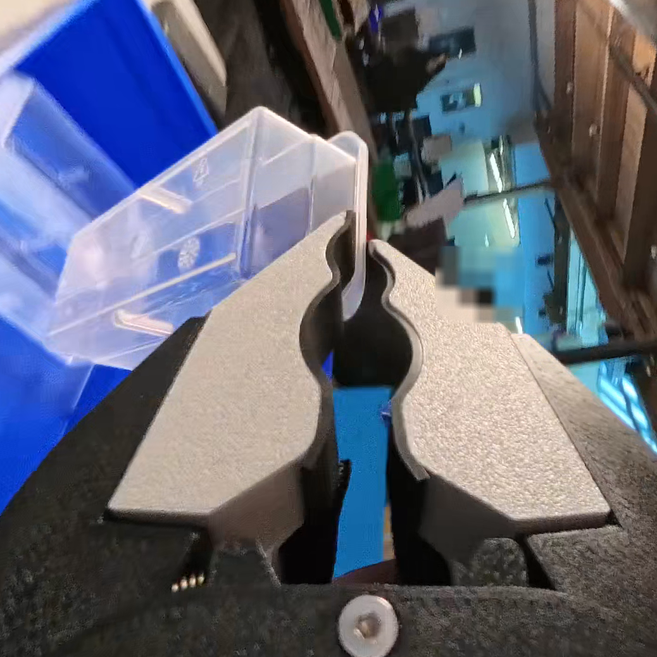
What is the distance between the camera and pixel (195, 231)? Looks like 17.2 cm.
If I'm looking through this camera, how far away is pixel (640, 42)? Roughly 445.0 cm.
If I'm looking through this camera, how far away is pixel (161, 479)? Approximately 7.3 cm.
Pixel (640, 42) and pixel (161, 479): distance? I get 603.6 cm.
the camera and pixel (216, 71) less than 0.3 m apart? no
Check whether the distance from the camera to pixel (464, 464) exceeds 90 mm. no
